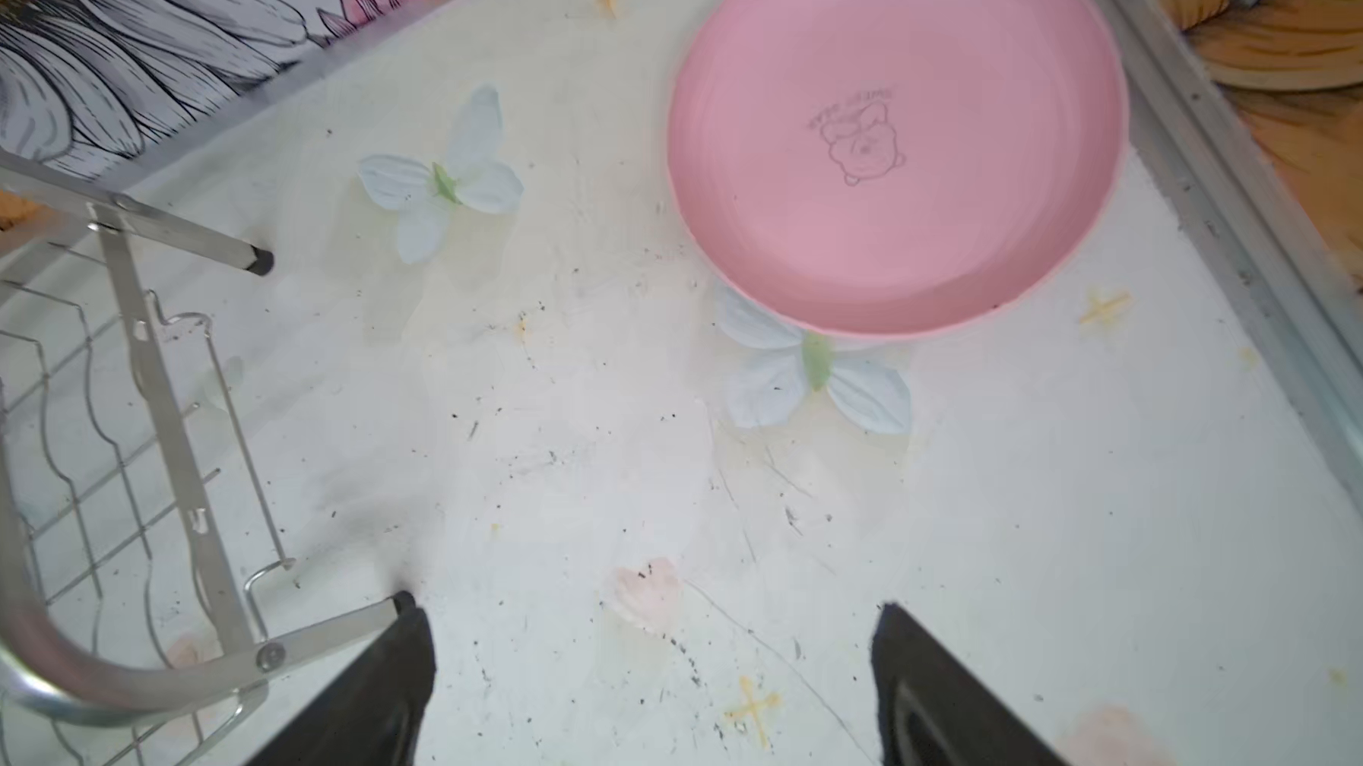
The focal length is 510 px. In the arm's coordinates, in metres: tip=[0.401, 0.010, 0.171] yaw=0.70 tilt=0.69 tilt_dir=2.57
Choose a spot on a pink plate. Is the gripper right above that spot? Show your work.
Pink plate: at (896, 129)
Where the gripper would land: (725, 518)
Error right in the picture ≈ 0.093 m
Error up in the picture ≈ 0.180 m
Picture right, in the arm's axes = (cos(yaw), sin(yaw)) = (cos(0.70), sin(0.70)) = (0.765, 0.644)
Picture up, in the arm's axes = (-sin(yaw), cos(yaw)) = (-0.644, 0.765)
Move = error right · picture right + error up · picture up = 0.093 · (0.765, 0.644) + 0.180 · (-0.644, 0.765) = (-0.045, 0.198) m
Goal = tip + move = (0.401, 0.010) + (-0.045, 0.198) = (0.356, 0.208) m
Length of the move = √((-0.045)² + 0.198²) = 0.203 m
Lined up (within 0.02 m)? 0.203 ≥ 0.02, so no
